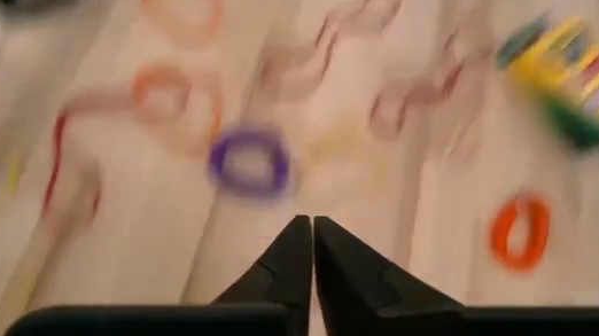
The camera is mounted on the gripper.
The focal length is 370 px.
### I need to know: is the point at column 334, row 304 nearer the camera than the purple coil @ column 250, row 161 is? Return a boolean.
true

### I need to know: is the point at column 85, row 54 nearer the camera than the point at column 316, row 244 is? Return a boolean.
false

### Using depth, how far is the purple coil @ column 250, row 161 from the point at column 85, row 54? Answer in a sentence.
That's roughly 13.3 cm.

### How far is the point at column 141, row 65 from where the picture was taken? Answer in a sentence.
It's roughly 25.0 cm from the lens.

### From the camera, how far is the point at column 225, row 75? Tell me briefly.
Close to 26.4 cm.

